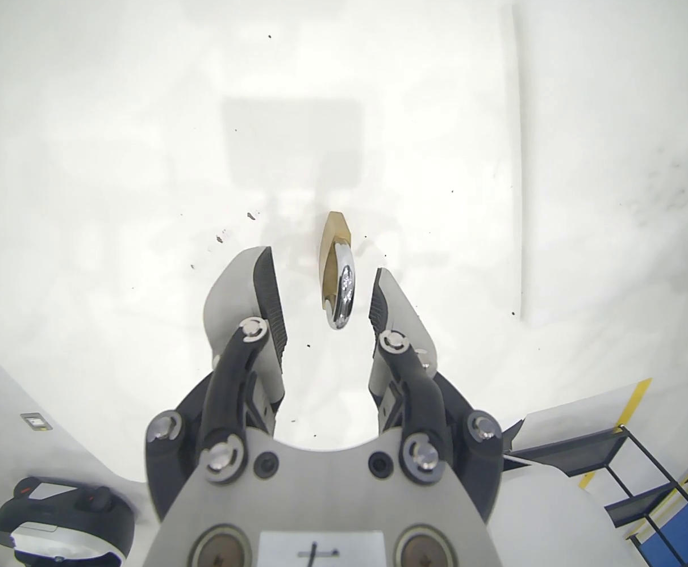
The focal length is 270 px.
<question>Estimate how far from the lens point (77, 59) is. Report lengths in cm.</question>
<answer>10.2 cm, roughly.</answer>
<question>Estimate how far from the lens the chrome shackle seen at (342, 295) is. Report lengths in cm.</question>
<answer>11.5 cm, roughly.</answer>
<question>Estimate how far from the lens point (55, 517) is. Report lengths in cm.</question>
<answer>96.8 cm, roughly.</answer>
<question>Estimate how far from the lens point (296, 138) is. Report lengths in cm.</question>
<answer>13.2 cm, roughly.</answer>
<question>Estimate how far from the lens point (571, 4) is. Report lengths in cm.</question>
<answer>11.3 cm, roughly.</answer>
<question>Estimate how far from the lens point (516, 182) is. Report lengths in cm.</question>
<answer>15.6 cm, roughly.</answer>
